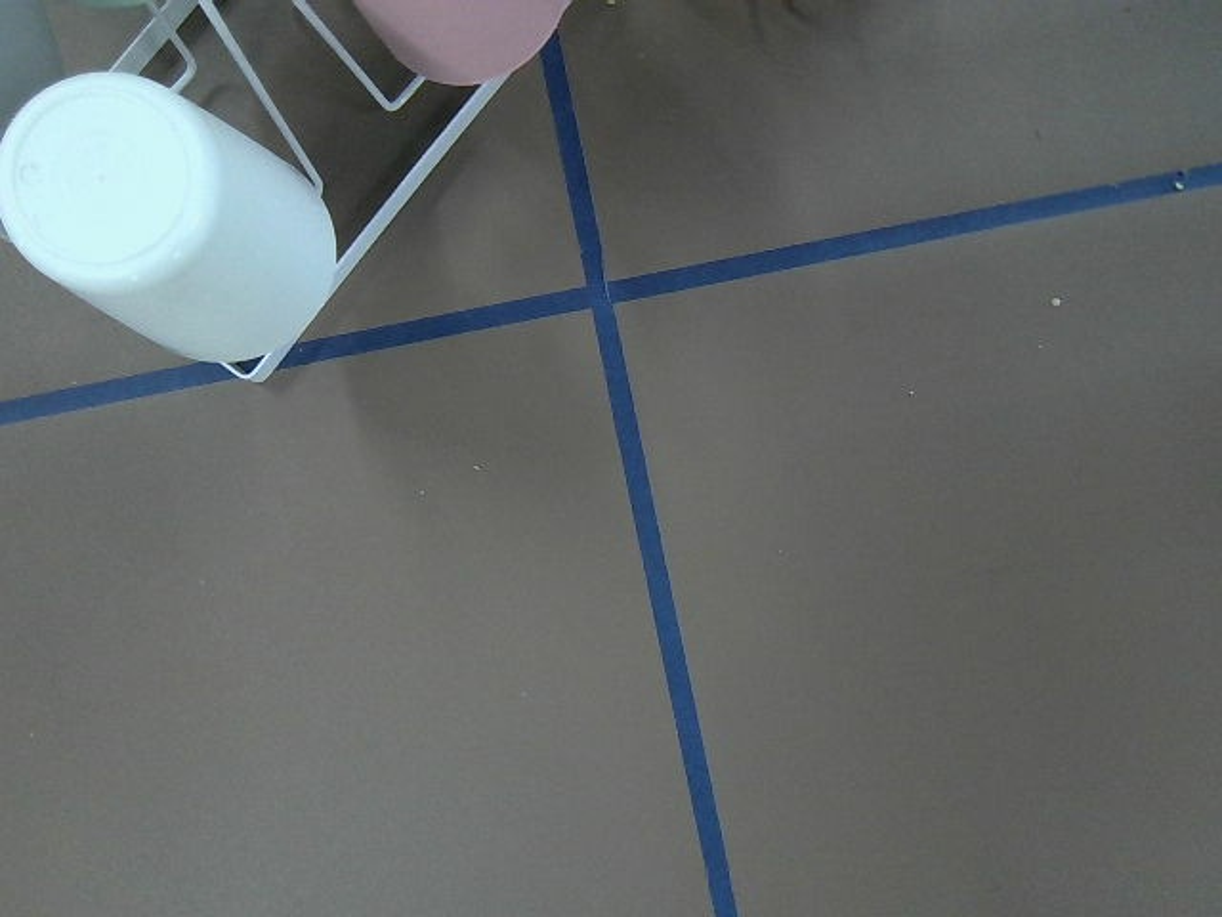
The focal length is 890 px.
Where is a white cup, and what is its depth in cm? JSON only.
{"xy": [146, 205], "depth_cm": 22.4}
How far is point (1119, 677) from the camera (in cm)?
38.5
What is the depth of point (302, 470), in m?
0.38
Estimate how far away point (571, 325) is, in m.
0.38
